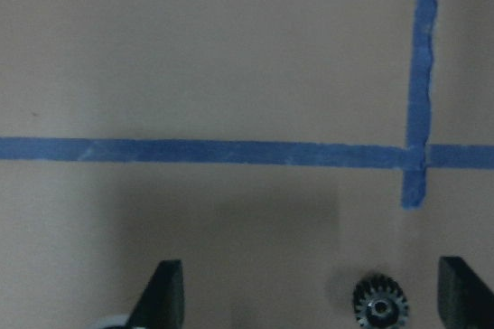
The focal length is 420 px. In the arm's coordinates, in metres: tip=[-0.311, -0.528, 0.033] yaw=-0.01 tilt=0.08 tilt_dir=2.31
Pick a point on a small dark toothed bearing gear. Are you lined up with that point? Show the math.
Small dark toothed bearing gear: at (379, 301)
Going straight down, the gripper lands at: (307, 246)
Error right in the image ≈ 0.029 m
Error up in the image ≈ -0.021 m
Image right, in the arm's axes = (cos(yaw), sin(yaw)) = (cos(-0.01), sin(-0.01)) = (1.000, -0.010)
Image up, in the arm's axes = (-sin(yaw), cos(yaw)) = (0.010, 1.000)
Move = error right × image right + error up × image up = 0.029 × (1.000, -0.010) + (-0.021) × (0.010, 1.000) = (0.029, -0.021) m
New position = tip + move = (-0.311, -0.528) + (0.029, -0.021) = (-0.282, -0.549) m
Length of the move = √(0.029² + (-0.021)²) = 0.036 m
Lined up (within 0.02 m)? 0.036 ≥ 0.02, so no
